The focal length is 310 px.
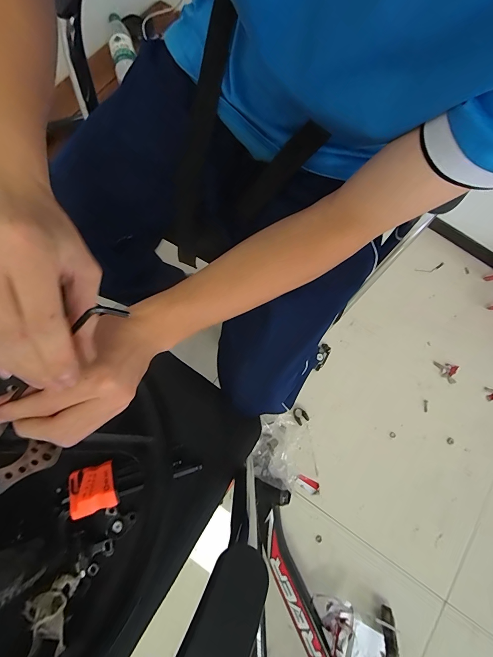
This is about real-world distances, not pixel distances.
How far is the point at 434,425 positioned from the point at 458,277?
1.578 ft

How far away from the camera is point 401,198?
0.864 feet

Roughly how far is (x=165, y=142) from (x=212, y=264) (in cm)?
22.1

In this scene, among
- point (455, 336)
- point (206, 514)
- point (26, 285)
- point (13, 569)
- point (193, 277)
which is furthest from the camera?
point (455, 336)

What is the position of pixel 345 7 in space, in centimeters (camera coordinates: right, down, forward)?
(6.8, -22.1, 21.6)

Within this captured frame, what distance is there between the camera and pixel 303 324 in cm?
38.1

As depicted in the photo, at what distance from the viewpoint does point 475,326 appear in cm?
100.2

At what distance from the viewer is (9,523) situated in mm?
371

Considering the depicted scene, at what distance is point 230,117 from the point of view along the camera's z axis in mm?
395

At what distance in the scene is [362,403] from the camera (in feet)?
3.01

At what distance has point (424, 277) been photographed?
1.00 metres

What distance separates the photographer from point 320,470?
0.86 m

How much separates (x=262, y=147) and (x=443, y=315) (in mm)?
877

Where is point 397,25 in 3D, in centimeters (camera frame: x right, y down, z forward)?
(9.6, -19.3, 19.9)

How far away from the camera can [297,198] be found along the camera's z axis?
38.8 cm

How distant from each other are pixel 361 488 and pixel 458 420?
0.35 m

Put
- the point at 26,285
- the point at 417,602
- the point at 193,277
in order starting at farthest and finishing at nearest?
the point at 417,602
the point at 193,277
the point at 26,285

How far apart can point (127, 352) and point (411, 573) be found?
3.313ft

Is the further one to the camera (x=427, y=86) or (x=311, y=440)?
(x=311, y=440)

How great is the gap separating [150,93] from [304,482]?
88.4 cm

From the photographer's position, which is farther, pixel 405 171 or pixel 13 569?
pixel 405 171

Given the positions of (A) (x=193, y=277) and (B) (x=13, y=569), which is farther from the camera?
(A) (x=193, y=277)

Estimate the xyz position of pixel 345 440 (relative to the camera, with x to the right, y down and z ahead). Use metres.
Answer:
(0.280, 0.318, 0.888)
